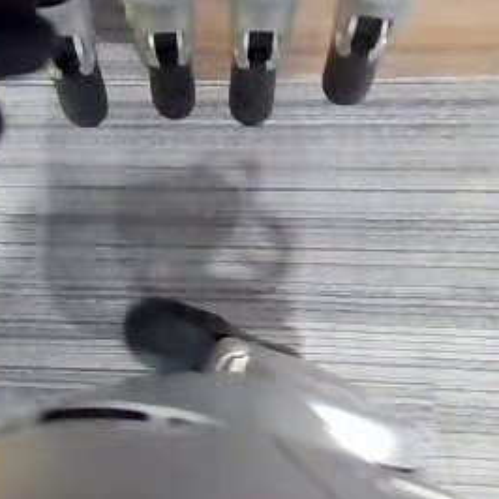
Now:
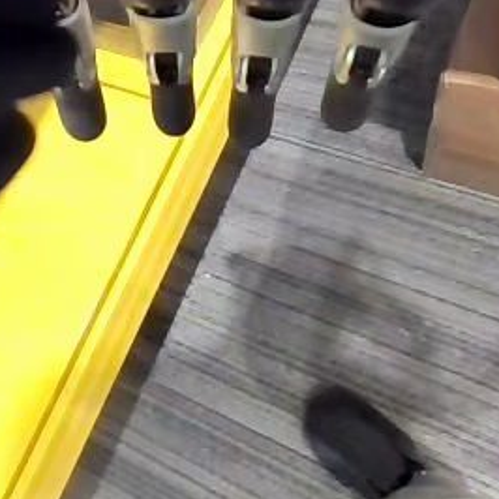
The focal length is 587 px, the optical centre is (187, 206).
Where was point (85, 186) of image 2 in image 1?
out of view
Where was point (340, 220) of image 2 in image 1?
[99, 150]
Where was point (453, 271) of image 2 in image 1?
[205, 161]
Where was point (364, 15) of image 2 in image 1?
on the gripper
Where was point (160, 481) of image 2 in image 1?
hidden
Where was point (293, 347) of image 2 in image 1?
[95, 281]
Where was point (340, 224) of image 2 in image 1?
[100, 153]
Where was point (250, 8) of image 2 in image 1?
on the gripper
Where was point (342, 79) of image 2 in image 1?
on the gripper
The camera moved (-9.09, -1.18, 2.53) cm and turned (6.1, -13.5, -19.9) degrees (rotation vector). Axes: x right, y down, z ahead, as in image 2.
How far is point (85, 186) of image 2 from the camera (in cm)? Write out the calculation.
In image 1: out of view, so can't triangulate
Depth by eye ≈ 47.8 cm
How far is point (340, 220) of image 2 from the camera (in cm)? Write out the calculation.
In image 1: (99, 150)
Lens distortion: small
Corrected for the turn = (99, 150) rotated by (-6.1, 13.5, 19.9) degrees = (249, 209)
Shift in x = 249 - 340 = -91 px
Pixels from centre = 249 - 187 = 62 px
Depth = (focal length × move right - pixels from centre × move ahead) / shift = (587 × (-9.09) - 62 × 2.53) / (-91) = (-5335.83 - 156.86) / (-91) = -5492.69 / (-91) = 60.4 cm
